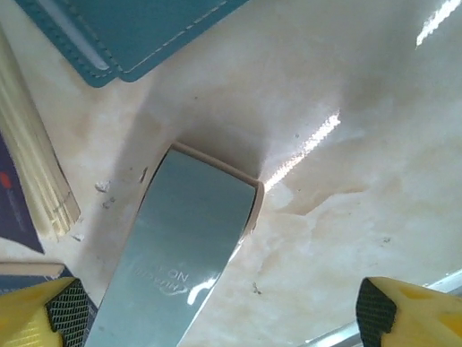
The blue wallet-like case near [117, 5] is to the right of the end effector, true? No.
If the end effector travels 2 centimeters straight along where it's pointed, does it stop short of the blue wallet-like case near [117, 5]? Yes.
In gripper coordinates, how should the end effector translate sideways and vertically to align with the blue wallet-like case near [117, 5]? Left: 2.9 centimeters, then up: 6.9 centimeters.
